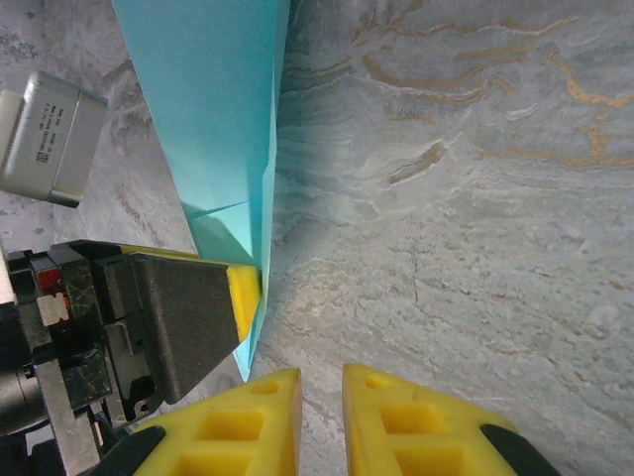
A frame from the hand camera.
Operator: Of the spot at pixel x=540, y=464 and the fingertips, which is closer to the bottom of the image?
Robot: the spot at pixel x=540, y=464
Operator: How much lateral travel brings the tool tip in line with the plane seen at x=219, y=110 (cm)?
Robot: 4.4 centimeters left
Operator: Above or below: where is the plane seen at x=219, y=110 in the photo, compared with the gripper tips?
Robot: above
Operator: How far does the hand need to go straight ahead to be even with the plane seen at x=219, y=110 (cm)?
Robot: about 10.8 centimeters
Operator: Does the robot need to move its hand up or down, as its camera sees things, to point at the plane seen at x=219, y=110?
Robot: up
